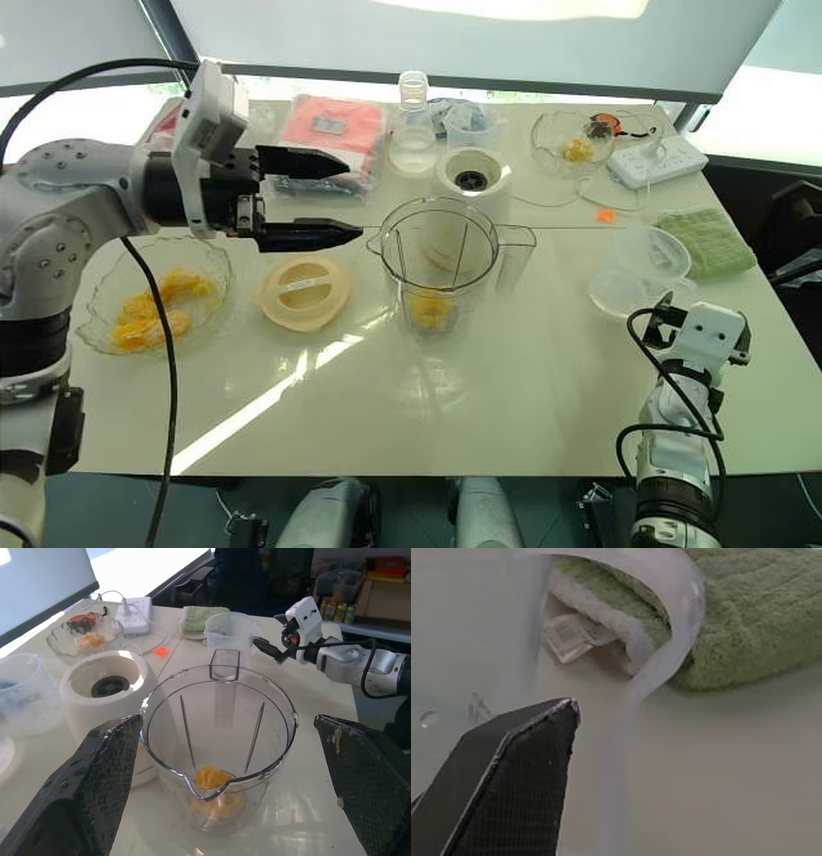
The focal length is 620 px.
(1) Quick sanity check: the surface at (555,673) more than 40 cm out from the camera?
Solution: no
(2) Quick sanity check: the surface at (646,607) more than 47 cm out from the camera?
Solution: no
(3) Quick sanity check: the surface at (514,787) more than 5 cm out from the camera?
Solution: yes
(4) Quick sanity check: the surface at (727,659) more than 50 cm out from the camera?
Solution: no
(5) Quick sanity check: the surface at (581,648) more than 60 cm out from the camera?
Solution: no
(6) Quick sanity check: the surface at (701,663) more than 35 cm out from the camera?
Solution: no
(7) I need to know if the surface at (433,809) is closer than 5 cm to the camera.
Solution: no
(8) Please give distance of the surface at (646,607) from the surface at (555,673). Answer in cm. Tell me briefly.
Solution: About 4.3 cm apart.
